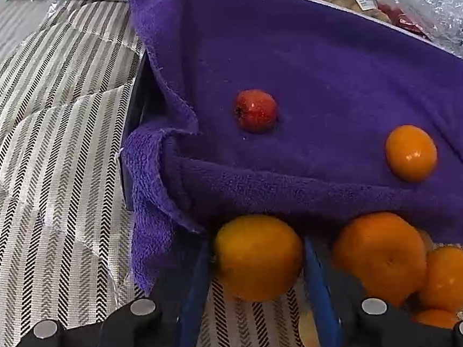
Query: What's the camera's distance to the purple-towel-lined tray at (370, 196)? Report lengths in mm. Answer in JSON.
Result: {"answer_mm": 133}
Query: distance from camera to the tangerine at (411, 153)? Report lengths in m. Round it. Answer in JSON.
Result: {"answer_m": 0.18}
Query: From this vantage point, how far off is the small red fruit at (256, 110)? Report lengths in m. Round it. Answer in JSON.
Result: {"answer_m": 0.17}
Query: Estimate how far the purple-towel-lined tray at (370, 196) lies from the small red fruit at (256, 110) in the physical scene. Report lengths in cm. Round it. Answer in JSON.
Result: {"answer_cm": 7}
